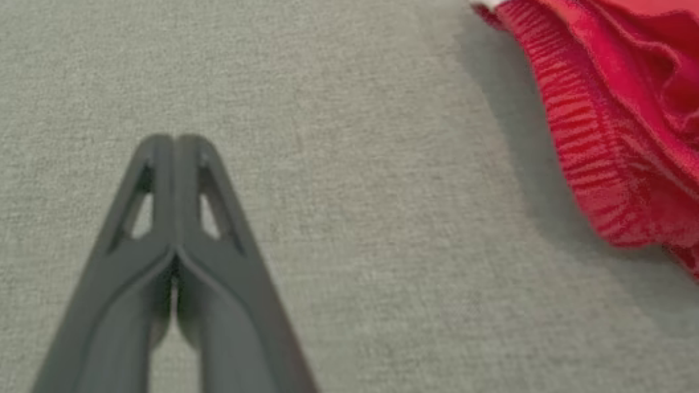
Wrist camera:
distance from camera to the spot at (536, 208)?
0.229m.

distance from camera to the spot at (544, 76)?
0.210m.

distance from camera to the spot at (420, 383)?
0.190m.

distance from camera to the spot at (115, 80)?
0.277m.

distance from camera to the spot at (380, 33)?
0.298m.

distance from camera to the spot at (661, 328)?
0.204m.

